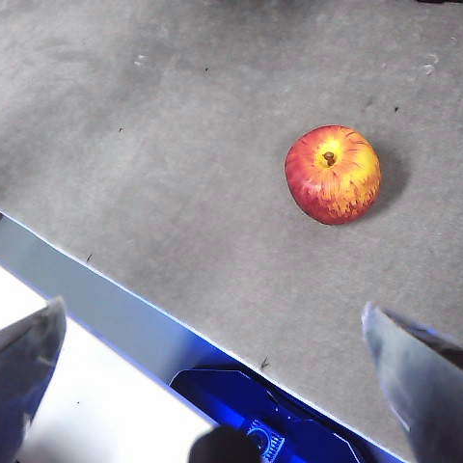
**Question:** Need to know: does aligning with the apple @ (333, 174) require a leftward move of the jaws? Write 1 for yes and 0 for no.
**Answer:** 0

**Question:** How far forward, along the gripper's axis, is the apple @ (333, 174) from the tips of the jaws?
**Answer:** 19.0 centimeters

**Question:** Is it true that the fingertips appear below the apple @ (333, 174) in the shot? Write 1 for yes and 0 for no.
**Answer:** 1

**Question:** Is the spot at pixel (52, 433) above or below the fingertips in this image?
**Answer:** below

